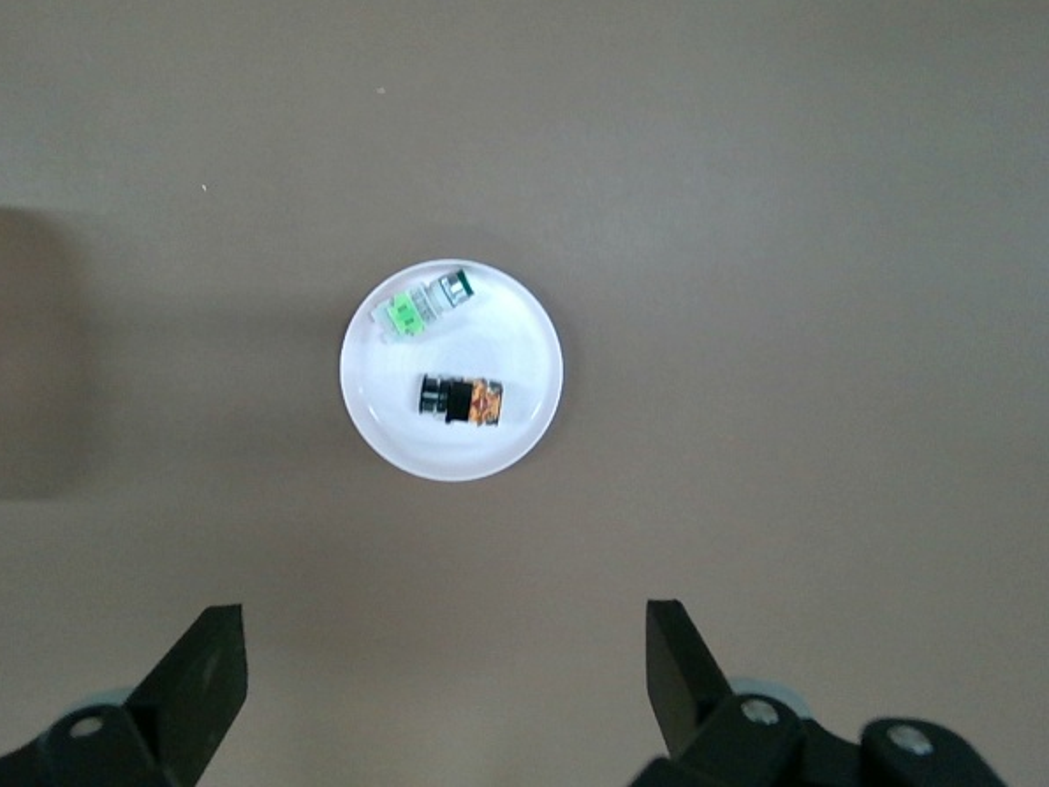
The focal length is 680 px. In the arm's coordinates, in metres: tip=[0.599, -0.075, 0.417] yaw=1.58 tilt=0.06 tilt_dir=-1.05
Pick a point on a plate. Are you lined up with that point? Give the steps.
Plate: at (498, 337)
Spot straight below the gripper: (496, 366)
Error right in the picture ≈ 0.002 m
Error up in the picture ≈ 0.025 m
Picture right, in the arm's axes = (cos(yaw), sin(yaw)) = (cos(1.58), sin(1.58)) = (-0.009, 1.000)
Picture up, in the arm's axes = (-sin(yaw), cos(yaw)) = (-1.000, -0.009)
Move = error right × picture right + error up × picture up = 0.002 × (-0.009, 1.000) + 0.025 × (-1.000, -0.009) = (-0.025, 0.002) m
New position = tip + move = (0.599, -0.075) + (-0.025, 0.002) = (0.574, -0.073) m
Distance to move = √((-0.025)² + 0.002²) = 0.025 m
Lined up (within 0.02 m)? 0.025 ≥ 0.02, so no
